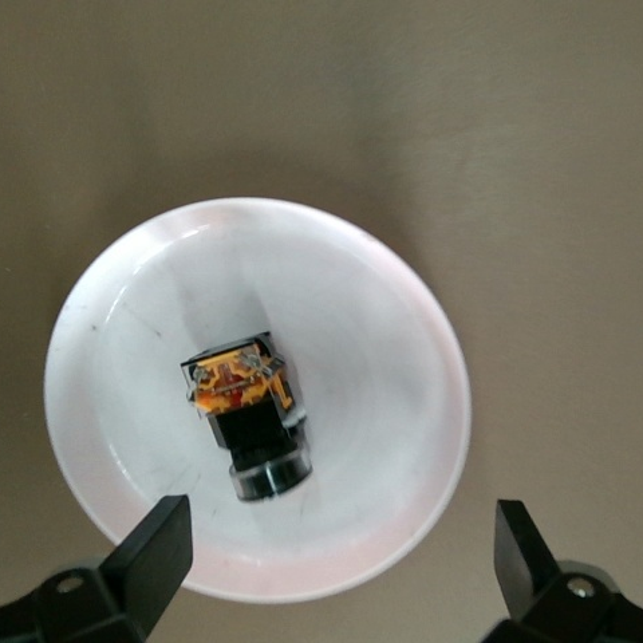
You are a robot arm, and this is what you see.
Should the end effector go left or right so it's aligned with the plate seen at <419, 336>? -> Right.
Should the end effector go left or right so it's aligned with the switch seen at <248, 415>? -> Left.
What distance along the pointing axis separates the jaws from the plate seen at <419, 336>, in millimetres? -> 68 mm.
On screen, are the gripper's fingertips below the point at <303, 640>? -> No.
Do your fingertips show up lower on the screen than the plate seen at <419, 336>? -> Yes.
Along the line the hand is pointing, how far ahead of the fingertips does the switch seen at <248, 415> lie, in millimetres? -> 51 mm.
